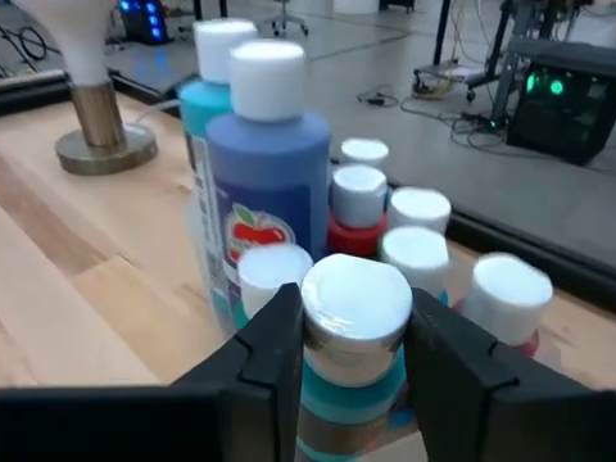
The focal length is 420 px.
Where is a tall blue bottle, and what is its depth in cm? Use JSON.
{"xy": [267, 139], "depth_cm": 15.3}
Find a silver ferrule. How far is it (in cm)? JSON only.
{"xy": [93, 96], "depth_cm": 40.0}
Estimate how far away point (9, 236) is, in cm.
32.9
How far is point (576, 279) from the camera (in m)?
0.282
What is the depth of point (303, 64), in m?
0.153
